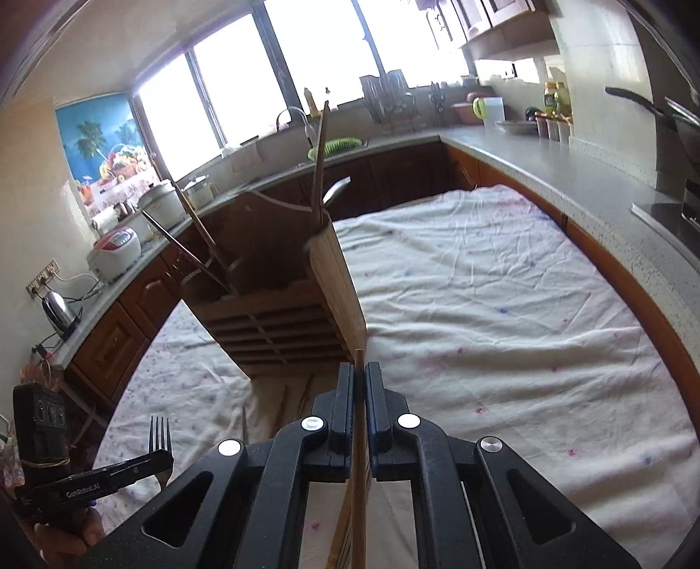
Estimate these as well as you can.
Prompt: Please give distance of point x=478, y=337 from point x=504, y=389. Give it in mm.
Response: Approximately 57 millimeters

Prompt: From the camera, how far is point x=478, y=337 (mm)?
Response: Approximately 223 millimeters

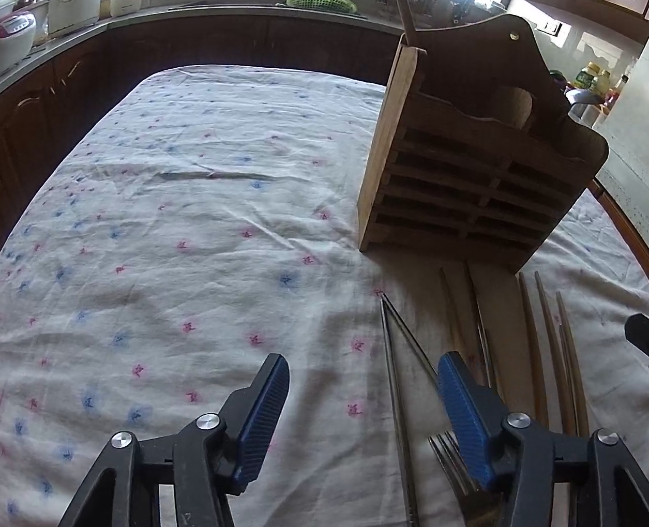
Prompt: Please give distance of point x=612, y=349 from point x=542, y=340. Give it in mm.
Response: Approximately 104 millimeters

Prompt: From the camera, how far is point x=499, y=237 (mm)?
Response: Approximately 209 millimeters

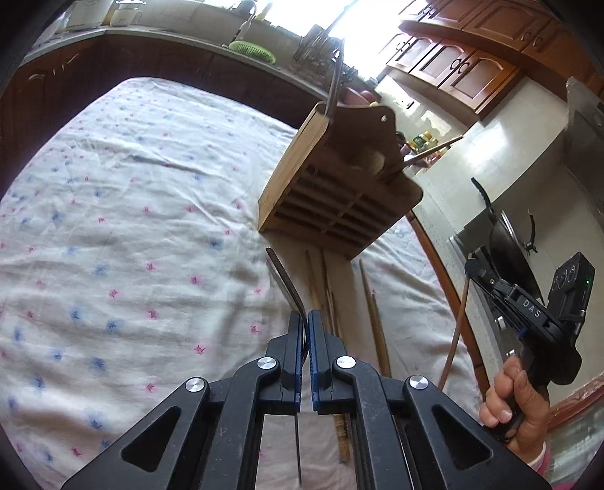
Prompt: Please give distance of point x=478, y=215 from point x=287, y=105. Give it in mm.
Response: Approximately 1072 millimeters

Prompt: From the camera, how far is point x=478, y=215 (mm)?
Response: Approximately 713 millimeters

